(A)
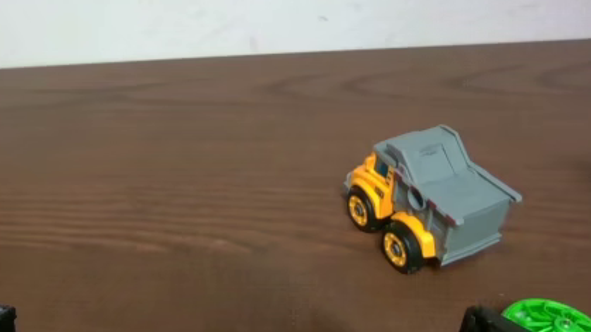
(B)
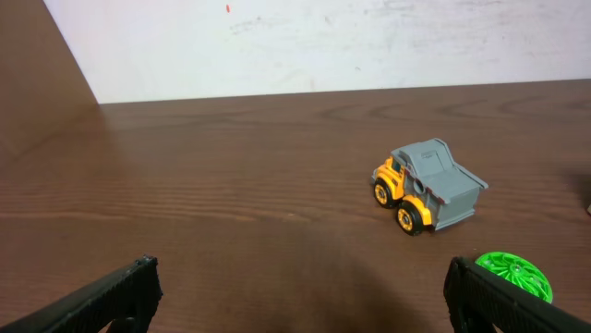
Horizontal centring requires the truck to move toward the left.
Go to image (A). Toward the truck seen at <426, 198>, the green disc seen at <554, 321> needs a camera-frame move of 5 cm to the left, 6 cm up and 3 cm forward.
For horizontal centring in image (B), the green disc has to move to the left.
